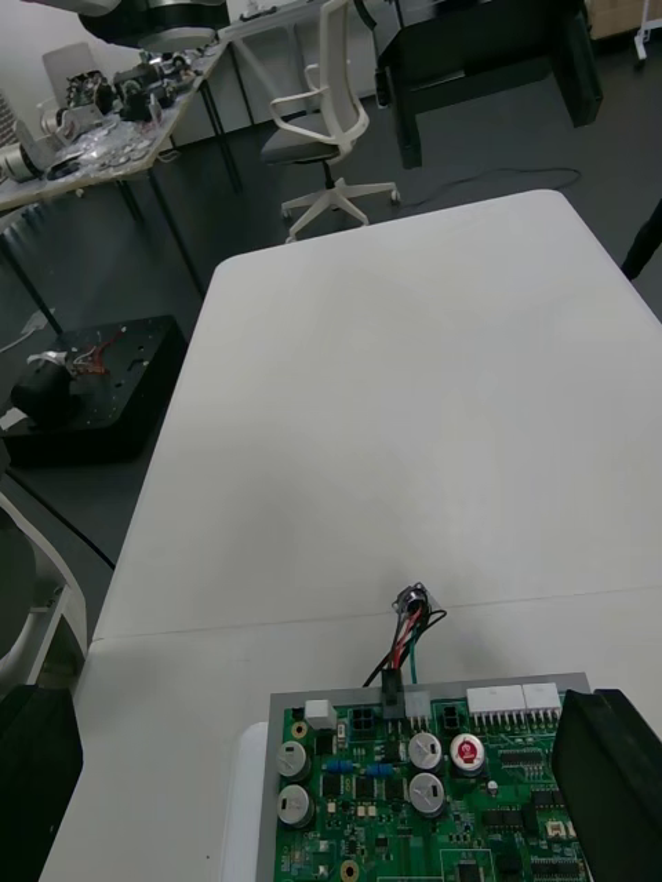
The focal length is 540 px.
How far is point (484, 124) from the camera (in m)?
3.53
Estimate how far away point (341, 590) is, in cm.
55.6
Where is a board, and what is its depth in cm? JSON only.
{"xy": [516, 816], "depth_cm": 27.4}
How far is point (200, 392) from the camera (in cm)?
86.7
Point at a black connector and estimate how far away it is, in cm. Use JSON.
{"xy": [392, 684], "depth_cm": 32.3}
